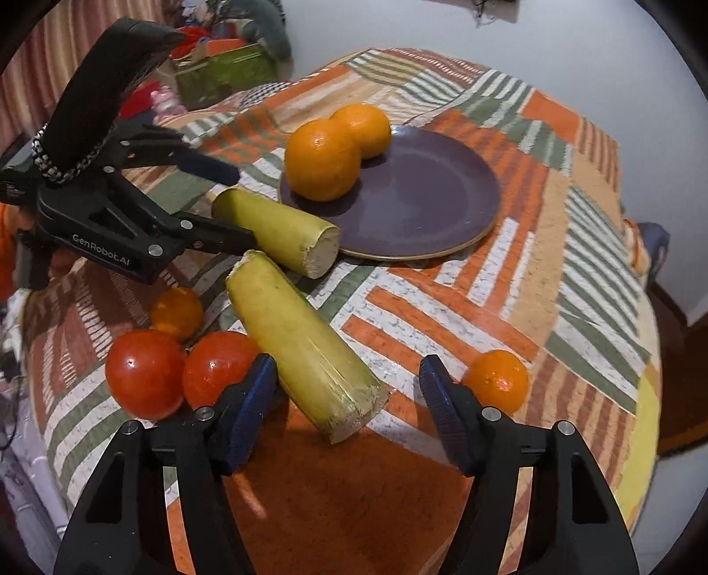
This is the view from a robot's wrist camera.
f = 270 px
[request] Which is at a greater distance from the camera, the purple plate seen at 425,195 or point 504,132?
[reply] point 504,132
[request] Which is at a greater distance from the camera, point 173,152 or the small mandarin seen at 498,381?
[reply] point 173,152
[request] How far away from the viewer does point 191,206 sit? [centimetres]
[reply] 22.3
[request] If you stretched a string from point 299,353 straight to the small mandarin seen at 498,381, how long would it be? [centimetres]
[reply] 9.6
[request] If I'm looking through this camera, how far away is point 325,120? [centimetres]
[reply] 18.3
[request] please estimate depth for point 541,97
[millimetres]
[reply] 340
